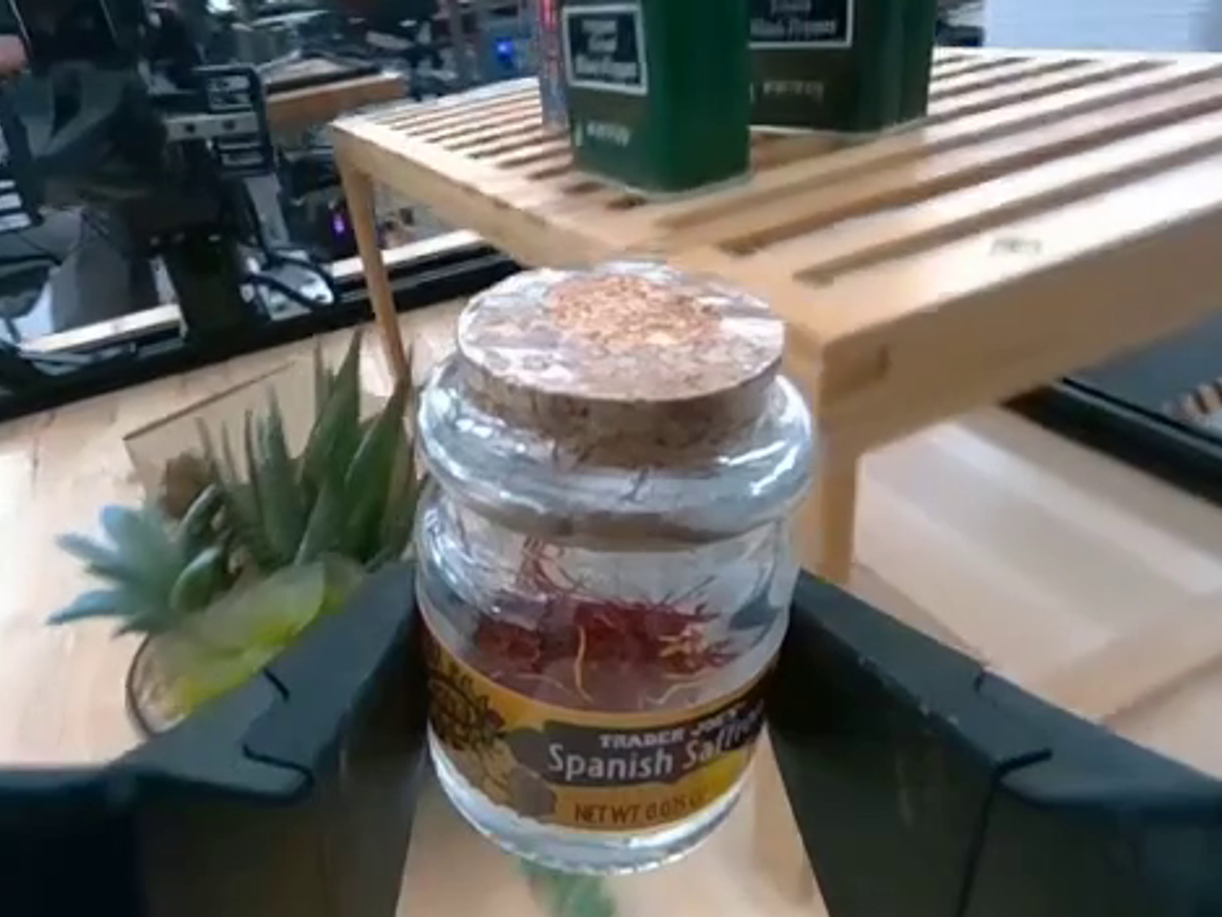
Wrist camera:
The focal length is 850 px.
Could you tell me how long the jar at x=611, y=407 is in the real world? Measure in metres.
Roughly 0.065 m.

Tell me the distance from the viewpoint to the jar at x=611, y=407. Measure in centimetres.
That's 6.8 cm.

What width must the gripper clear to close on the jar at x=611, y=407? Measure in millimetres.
Around 37 mm, I'd say.

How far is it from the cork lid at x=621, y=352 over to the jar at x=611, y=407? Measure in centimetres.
They're about 0.8 cm apart.

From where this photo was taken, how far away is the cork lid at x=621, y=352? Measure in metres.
Roughly 0.074 m.

